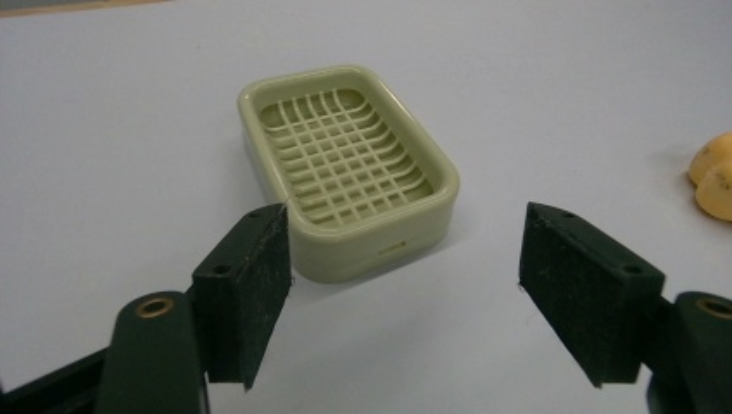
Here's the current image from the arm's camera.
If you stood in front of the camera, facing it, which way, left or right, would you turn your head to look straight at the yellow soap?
left
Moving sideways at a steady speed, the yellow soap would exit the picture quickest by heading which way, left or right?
right
